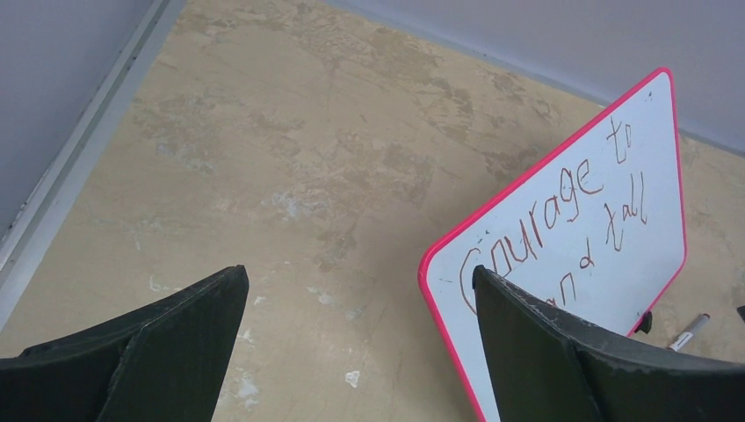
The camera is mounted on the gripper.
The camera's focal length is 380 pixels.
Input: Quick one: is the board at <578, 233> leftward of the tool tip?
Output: No
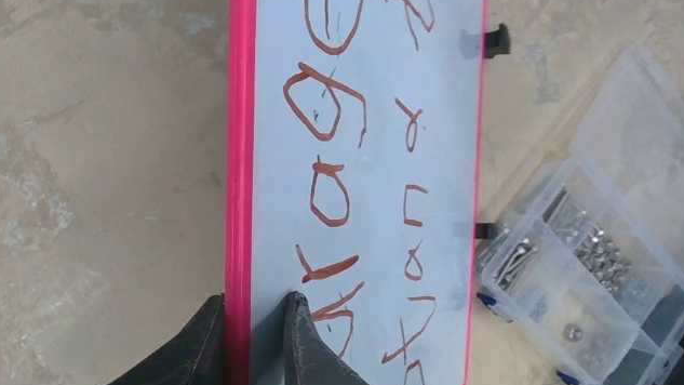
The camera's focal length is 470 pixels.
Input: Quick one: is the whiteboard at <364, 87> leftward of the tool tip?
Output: No
